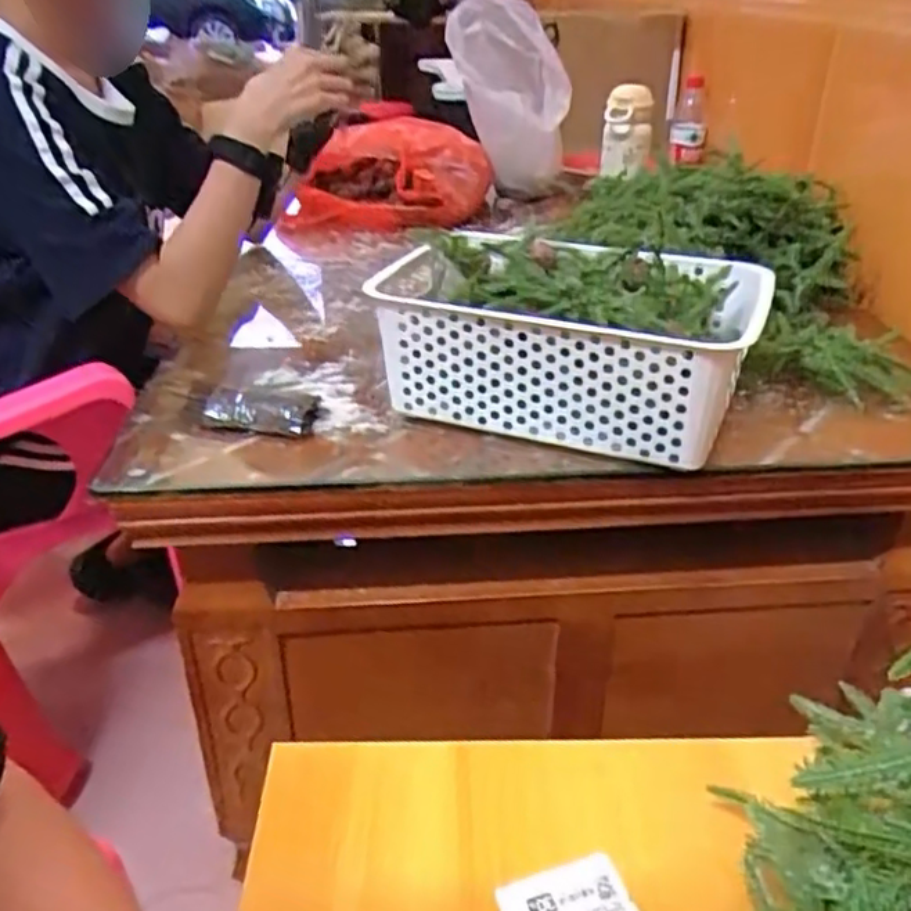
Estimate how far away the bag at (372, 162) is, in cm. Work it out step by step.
Opposite edges: (298, 185), (492, 182)
Actual size: about 31.4 cm
Size in pixels = sqrt((492 - 298)^2 + (185 - 182)^2) = 194 px
Focal length: about 830 px
Distance = focal length * actual size / size in pixels = 830 * 31.4 / 194 = 134.3 cm
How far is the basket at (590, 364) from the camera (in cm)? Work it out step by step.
Opposite edges: (362, 287), (759, 339)
Actual size: about 34.6 cm
Size in pixels = sqrt((759 - 362)^2 + (339 - 287)^2) = 400 px
Distance = focal length * actual size / size in pixels = 830 * 34.6 / 400 = 71.8 cm
